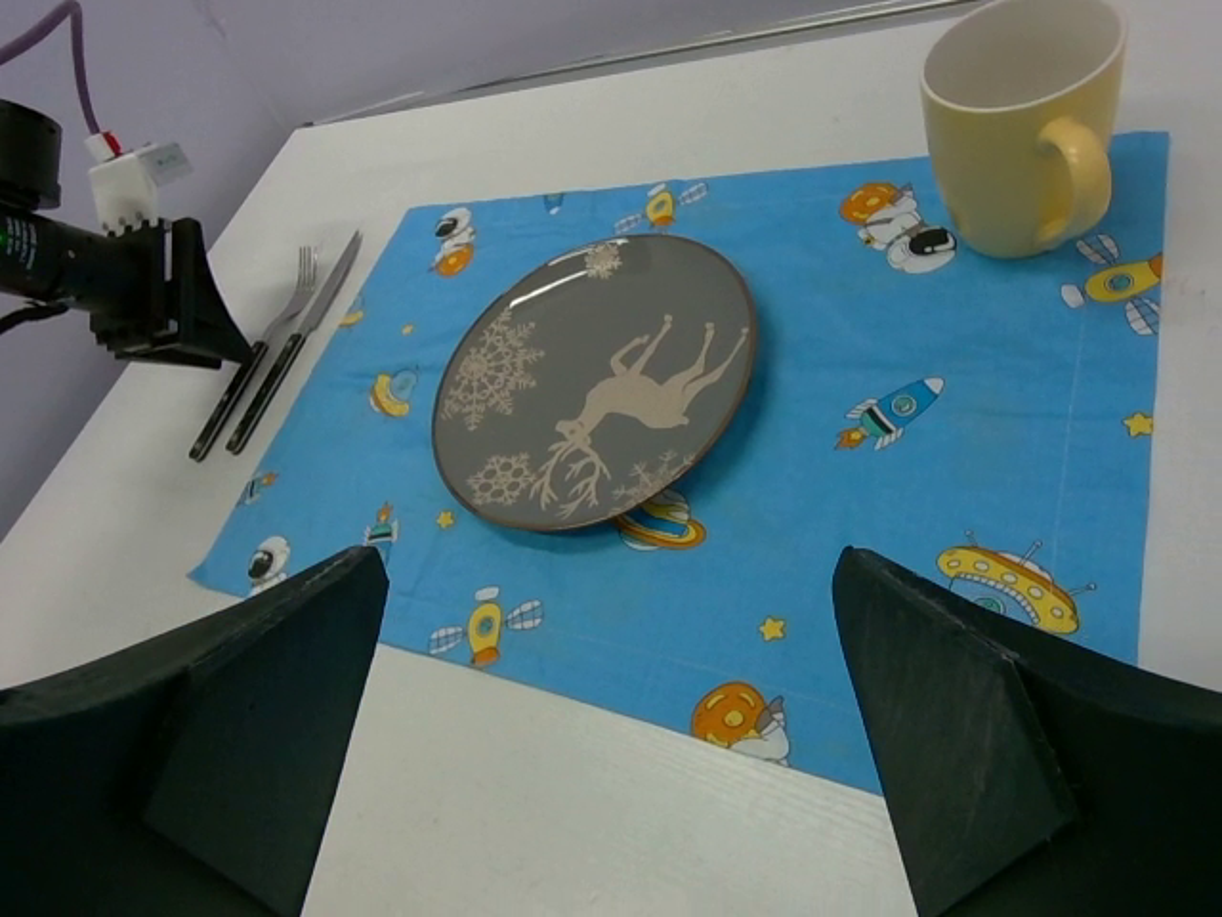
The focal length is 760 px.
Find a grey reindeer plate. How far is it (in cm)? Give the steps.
Location: (600, 377)
Endpoints: (454, 495), (733, 271)
Size in pixels = sqrt((733 - 454)^2 + (495 - 271)^2) = 358 px
Physical size: about 20.8 cm
Distance from the camera = focal length * physical size / size in pixels = 760 * 20.8 / 358 = 44.2 cm
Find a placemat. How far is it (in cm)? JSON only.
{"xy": [948, 411], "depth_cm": 35.9}
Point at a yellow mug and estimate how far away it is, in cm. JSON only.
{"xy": [1020, 85], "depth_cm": 35.2}
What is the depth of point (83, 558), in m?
0.61
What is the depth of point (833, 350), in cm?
40.5
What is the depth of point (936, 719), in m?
0.10
